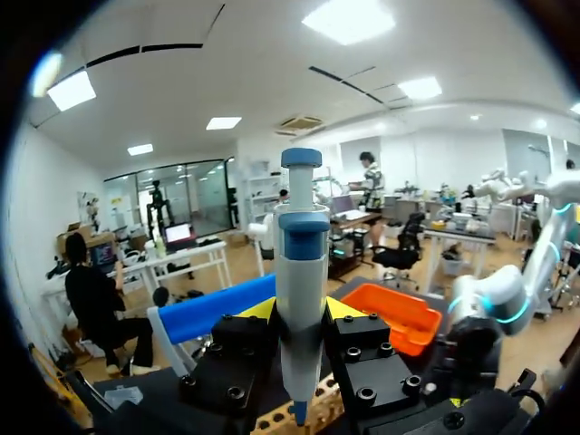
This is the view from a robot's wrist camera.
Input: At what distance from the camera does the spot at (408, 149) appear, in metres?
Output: 4.26 metres from the camera.
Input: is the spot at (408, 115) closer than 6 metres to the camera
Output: Yes.
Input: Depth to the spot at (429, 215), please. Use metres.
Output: It's roughly 3.26 metres from the lens.
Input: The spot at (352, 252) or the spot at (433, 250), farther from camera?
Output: The spot at (352, 252) is more distant.
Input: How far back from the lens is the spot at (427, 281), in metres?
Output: About 1.55 metres.
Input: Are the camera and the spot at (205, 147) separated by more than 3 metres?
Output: Yes.
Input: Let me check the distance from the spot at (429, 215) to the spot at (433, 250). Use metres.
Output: About 2.33 metres, straight-line.
